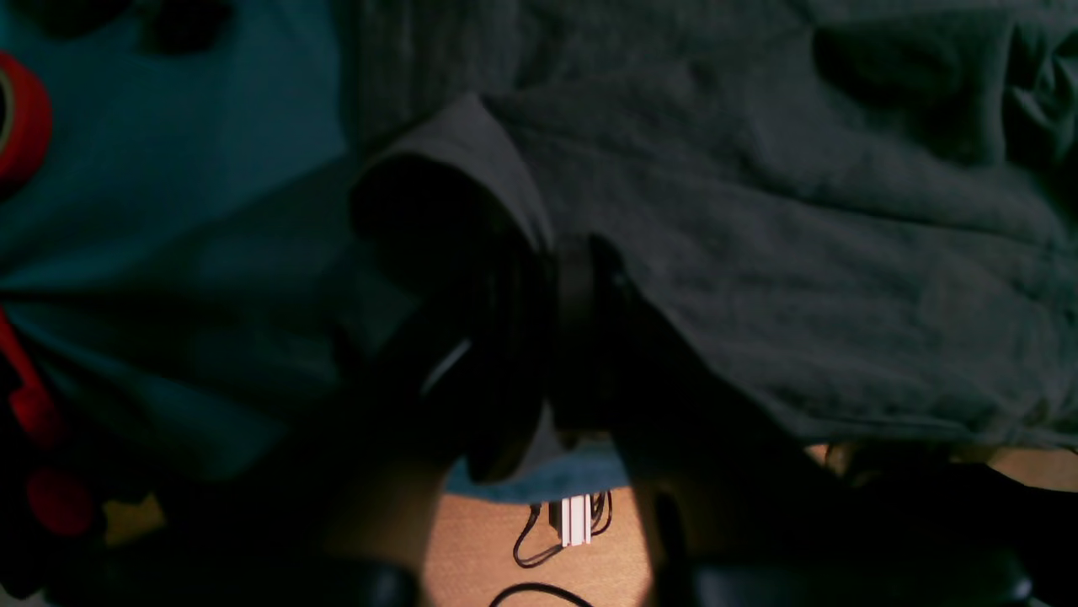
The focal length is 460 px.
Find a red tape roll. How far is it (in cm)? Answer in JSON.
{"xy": [21, 127], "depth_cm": 13.1}
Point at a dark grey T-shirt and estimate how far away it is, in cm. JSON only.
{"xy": [801, 254], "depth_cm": 17.0}
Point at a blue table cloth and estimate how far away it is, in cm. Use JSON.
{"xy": [185, 211], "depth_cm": 14.6}
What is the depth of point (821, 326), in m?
0.174
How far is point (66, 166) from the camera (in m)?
0.140
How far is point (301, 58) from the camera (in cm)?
14.9
